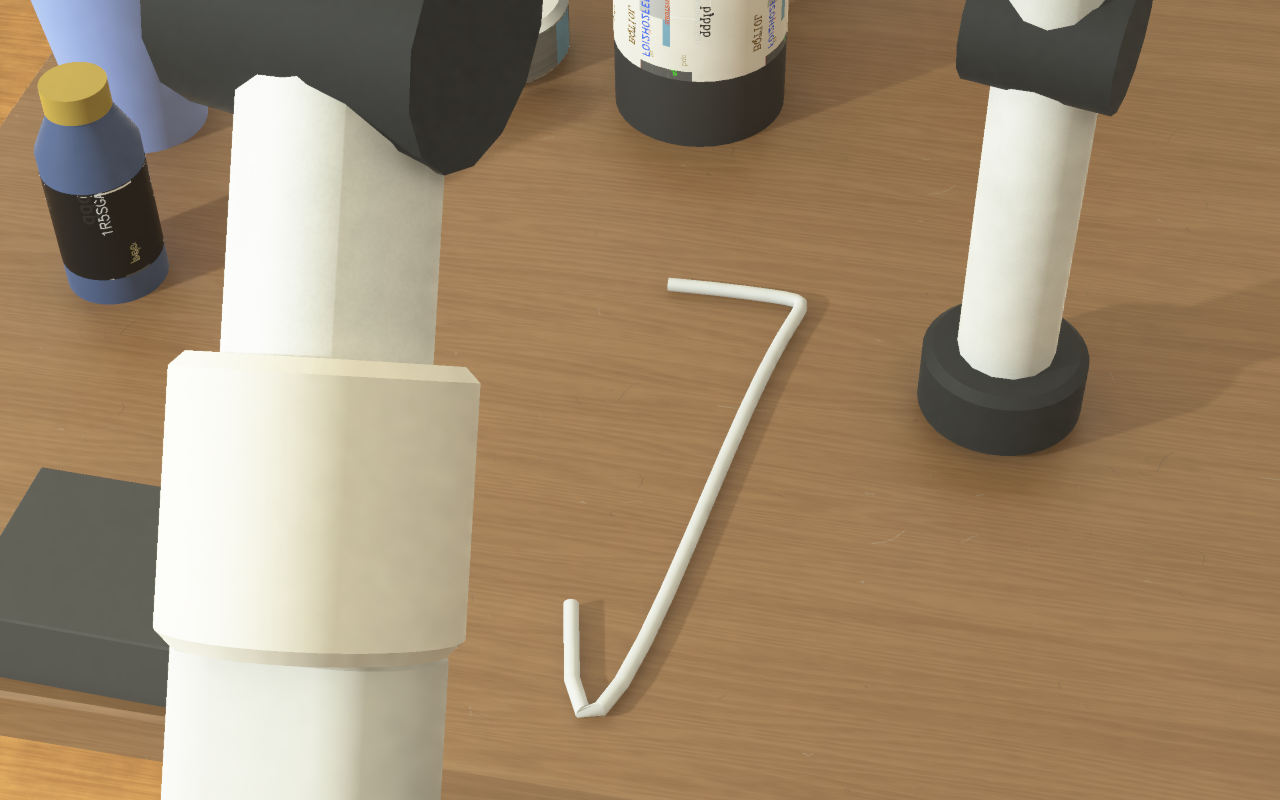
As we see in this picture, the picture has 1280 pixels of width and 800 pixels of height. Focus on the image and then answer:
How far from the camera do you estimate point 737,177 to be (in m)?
1.032

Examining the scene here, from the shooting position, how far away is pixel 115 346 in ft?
3.108

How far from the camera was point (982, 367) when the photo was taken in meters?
0.876

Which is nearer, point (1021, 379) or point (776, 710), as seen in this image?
point (776, 710)

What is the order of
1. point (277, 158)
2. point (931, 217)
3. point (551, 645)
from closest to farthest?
1. point (277, 158)
2. point (551, 645)
3. point (931, 217)

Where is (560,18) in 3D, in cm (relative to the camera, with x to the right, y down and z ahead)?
(-4.1, -19.9, 108.0)

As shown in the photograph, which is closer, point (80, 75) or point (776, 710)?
point (776, 710)

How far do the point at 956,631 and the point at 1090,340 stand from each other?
0.615ft

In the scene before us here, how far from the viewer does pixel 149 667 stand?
782 mm

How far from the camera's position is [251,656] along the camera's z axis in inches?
14.91

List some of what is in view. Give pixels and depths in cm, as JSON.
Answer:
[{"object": "bottle", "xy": [98, 188], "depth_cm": 92.2}]

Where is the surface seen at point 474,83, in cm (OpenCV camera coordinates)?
(-3.2, -6.1, 40.0)

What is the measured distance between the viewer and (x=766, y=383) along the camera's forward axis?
3.022ft

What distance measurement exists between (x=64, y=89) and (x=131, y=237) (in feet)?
0.253

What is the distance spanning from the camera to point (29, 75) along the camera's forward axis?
2.726 meters

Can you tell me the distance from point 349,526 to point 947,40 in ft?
2.619

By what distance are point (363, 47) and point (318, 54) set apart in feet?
0.034

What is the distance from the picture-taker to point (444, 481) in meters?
0.391
